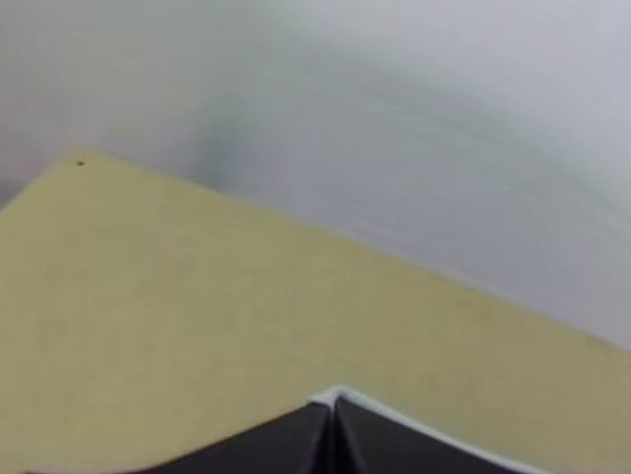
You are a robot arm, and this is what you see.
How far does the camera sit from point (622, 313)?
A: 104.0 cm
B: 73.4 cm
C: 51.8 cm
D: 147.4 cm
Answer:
C
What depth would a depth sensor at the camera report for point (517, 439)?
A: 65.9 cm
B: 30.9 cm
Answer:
B
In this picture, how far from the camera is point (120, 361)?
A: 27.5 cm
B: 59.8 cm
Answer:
A
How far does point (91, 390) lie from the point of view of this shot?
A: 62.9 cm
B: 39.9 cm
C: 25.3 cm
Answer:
C
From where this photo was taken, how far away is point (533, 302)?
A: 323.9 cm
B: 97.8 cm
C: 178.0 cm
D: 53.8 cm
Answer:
D
